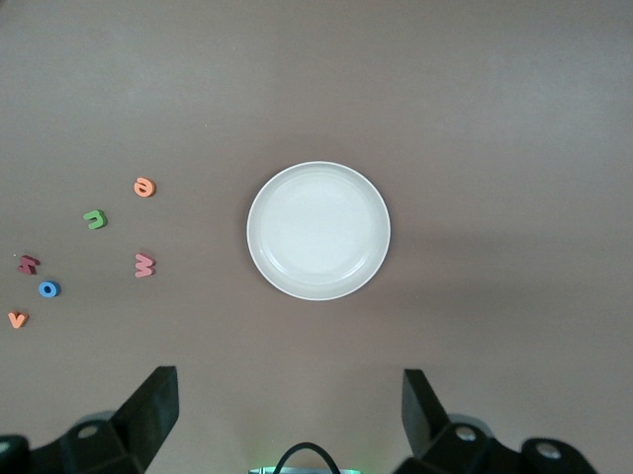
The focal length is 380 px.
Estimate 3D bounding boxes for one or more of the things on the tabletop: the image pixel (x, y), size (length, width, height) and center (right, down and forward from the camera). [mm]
1. white plate: [316, 230]; [195, 193, 19]; [4, -6, 546] mm

